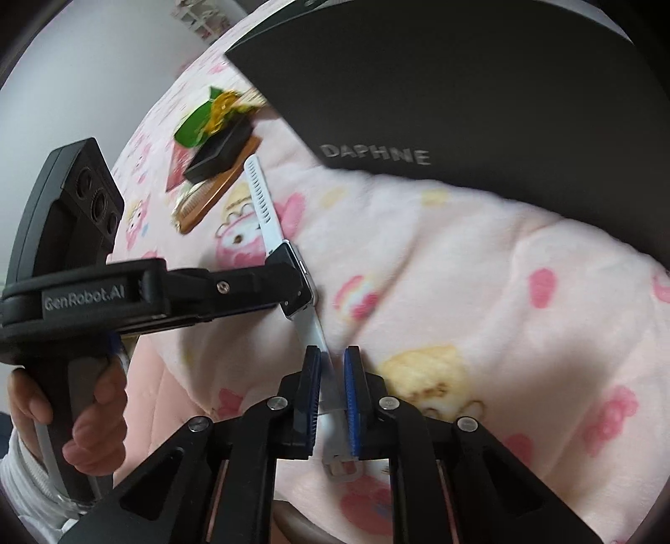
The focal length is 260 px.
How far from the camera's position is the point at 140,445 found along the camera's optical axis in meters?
0.221

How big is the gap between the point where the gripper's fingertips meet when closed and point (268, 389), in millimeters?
47

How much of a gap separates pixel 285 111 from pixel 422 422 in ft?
0.536

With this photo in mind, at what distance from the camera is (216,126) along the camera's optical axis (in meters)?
0.236

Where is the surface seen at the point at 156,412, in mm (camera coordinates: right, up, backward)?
(-207, -150, -227)

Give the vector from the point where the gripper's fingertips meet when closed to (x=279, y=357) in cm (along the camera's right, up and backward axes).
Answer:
(-3.0, -0.4, -1.1)

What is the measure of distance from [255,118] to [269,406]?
0.283m

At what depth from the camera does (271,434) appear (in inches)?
2.59

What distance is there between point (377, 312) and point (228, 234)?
5.31 inches

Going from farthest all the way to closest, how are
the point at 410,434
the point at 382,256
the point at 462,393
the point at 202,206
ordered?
the point at 202,206 > the point at 382,256 > the point at 462,393 > the point at 410,434

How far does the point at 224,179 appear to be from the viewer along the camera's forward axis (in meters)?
0.212

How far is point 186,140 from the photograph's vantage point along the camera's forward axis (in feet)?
0.860

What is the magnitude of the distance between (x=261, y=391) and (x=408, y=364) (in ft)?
0.296

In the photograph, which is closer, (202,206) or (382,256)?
(382,256)

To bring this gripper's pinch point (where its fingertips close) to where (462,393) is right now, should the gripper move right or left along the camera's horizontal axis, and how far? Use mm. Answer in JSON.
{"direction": "right", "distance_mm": 51}

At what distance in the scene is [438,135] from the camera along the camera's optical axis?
0.327 feet

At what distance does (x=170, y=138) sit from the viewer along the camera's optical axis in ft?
1.107

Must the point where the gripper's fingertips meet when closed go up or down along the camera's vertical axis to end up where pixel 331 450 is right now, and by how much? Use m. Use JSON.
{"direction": "down", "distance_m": 0.043}

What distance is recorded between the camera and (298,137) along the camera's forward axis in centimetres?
14.7

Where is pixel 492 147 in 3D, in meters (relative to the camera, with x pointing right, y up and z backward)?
(0.073, 0.063, -0.088)

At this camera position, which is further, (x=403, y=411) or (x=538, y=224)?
(x=538, y=224)

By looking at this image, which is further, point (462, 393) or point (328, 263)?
point (328, 263)

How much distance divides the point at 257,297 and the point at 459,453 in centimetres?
9.9

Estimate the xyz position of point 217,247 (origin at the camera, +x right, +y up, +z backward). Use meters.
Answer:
(-0.091, 0.031, -0.191)

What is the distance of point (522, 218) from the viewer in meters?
0.102

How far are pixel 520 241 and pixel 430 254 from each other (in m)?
0.048

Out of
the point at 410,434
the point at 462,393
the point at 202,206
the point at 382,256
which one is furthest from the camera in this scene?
the point at 202,206
